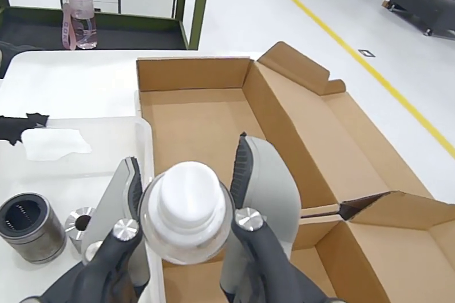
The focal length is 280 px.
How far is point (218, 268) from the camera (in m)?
0.319
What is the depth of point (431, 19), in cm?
266.7
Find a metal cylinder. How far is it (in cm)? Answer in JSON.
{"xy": [14, 217], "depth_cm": 28.1}
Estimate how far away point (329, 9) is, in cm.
276.5
